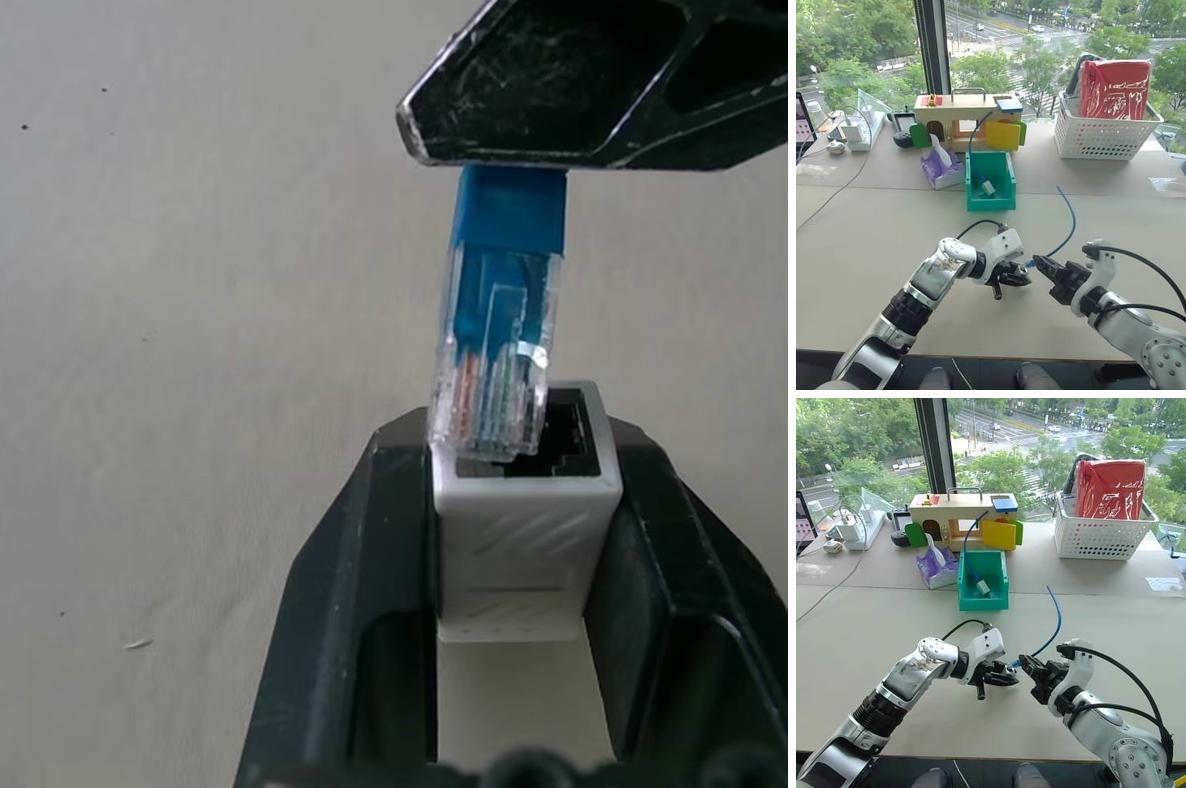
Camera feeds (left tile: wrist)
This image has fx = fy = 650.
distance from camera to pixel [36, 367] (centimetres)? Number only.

11.4

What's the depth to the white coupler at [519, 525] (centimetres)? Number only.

7.0

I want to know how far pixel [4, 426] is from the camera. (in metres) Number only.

0.109

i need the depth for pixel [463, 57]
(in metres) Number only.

0.062

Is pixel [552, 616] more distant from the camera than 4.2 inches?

No.

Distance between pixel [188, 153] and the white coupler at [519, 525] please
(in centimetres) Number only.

11.0

